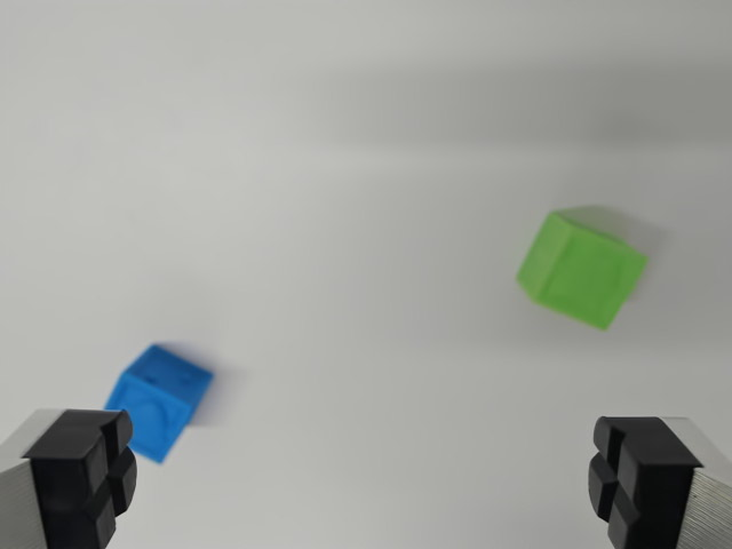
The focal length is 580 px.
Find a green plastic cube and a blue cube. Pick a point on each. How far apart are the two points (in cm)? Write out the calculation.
Green plastic cube: pixel (580, 271), depth: about 37.4 cm
Blue cube: pixel (161, 389), depth: about 41.0 cm
Difference across the image: about 29.4 cm
Depth difference = 41.0 - 37.4 = 3.6 cm
Total distance = sqrt(difference across the image^2 + depth difference^2) = sqrt(29.4^2 + 3.6^2) = 29.6 cm
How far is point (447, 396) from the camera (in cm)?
45.7
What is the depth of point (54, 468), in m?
0.089
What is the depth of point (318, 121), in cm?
40.4
